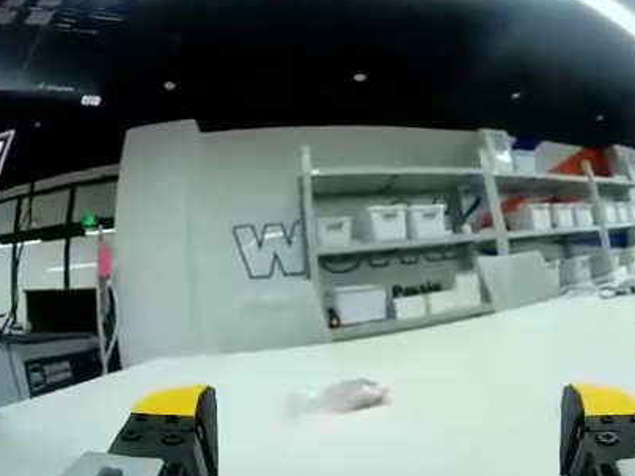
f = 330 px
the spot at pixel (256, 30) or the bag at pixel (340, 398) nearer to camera The bag at pixel (340, 398).
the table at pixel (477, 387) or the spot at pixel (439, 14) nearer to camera The table at pixel (477, 387).
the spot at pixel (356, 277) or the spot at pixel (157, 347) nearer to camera The spot at pixel (157, 347).
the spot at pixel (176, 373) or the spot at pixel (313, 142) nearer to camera The spot at pixel (176, 373).
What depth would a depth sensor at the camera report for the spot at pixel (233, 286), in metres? About 2.68 meters.
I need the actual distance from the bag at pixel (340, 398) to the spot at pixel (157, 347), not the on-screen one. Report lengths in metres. About 2.44 meters.
